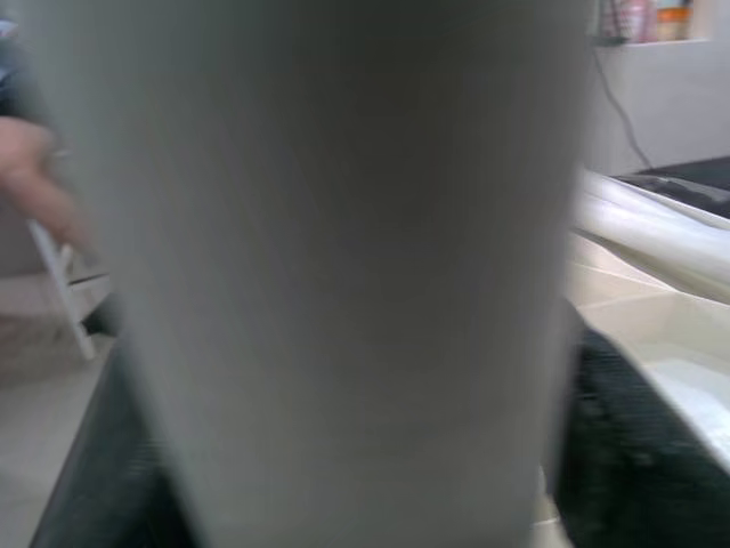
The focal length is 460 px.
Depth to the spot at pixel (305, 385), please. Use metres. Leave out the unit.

0.06

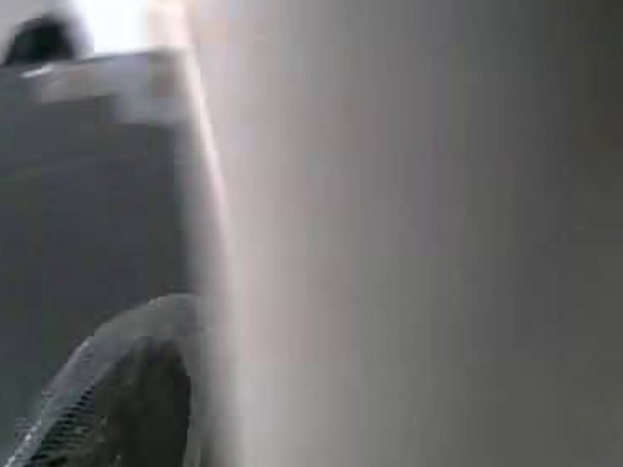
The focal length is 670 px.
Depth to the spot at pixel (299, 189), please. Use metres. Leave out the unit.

0.05

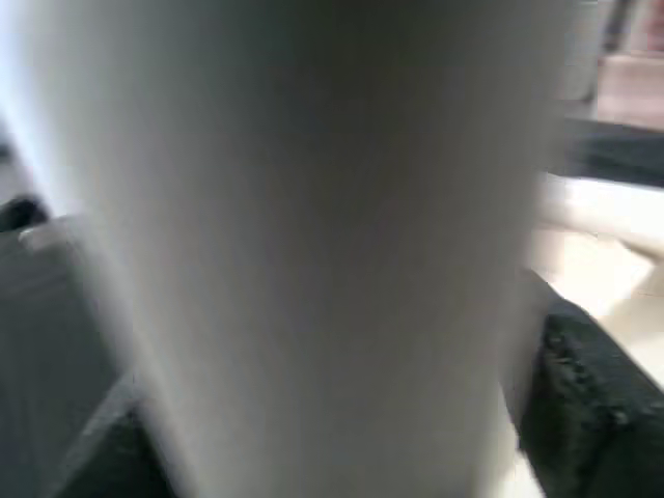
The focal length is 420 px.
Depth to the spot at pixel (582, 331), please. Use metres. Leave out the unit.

0.07

